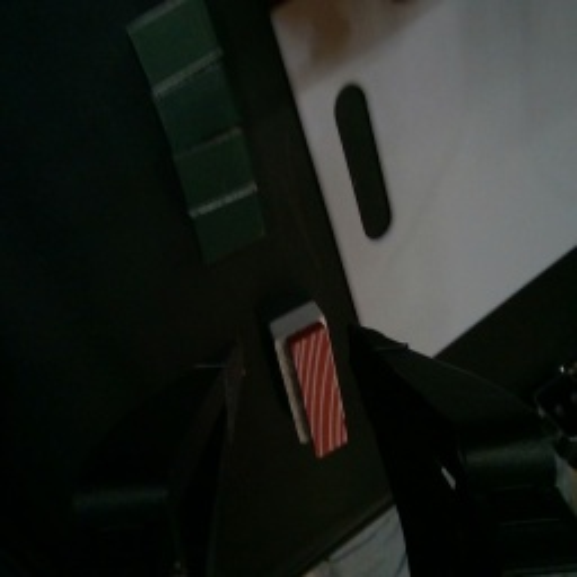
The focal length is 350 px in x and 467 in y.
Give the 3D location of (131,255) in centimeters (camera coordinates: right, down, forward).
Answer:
(-9.0, -1.6, 21.0)

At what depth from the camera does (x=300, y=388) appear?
0.775 ft

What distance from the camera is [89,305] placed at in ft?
0.694

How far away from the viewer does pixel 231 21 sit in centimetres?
18.8

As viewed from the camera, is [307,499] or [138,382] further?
[307,499]

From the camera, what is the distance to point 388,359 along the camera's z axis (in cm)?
10.9

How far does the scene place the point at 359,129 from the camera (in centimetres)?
22.4

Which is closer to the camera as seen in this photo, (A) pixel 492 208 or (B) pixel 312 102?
(B) pixel 312 102

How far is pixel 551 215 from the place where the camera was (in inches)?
11.22

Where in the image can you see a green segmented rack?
(199,125)

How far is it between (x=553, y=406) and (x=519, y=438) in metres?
0.353

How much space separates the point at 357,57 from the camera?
0.210 m

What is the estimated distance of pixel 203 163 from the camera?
177mm

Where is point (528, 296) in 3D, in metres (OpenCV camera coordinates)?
(0.216, 0.003, 0.304)

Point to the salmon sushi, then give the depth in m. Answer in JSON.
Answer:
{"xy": [314, 388], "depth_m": 0.236}

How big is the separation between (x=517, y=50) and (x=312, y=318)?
7.65 inches

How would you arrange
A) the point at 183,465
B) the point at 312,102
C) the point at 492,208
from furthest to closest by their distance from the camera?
the point at 492,208 → the point at 312,102 → the point at 183,465

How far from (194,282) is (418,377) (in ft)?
0.528

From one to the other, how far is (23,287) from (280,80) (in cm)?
17.3
